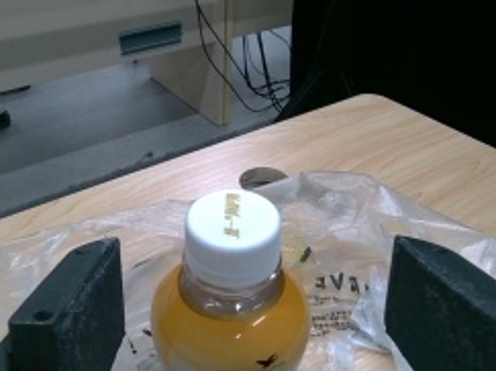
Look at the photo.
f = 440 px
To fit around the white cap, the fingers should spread 2.8 centimetres.
